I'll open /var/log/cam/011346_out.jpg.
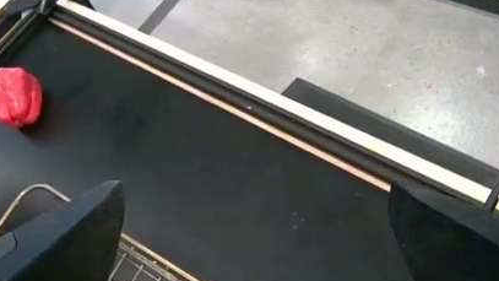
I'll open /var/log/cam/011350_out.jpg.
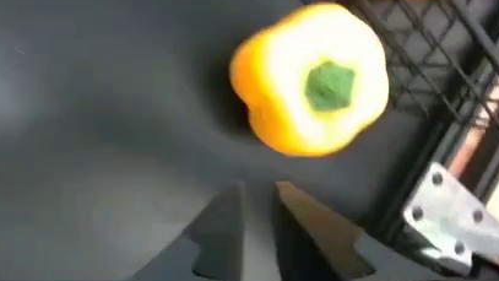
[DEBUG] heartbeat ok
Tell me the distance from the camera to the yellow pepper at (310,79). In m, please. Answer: 0.21
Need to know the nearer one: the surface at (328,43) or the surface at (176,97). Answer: surface at (328,43)
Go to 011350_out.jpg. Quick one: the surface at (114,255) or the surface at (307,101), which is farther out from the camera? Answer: surface at (114,255)
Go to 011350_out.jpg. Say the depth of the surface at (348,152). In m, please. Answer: 0.30
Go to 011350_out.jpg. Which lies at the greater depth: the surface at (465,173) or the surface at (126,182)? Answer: surface at (465,173)
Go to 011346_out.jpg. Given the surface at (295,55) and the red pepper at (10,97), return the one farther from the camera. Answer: surface at (295,55)
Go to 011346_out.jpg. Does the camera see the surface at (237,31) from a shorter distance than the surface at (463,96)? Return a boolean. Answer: false
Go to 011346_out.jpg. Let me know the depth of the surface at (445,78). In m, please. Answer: 1.36
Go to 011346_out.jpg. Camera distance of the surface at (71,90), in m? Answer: 0.56
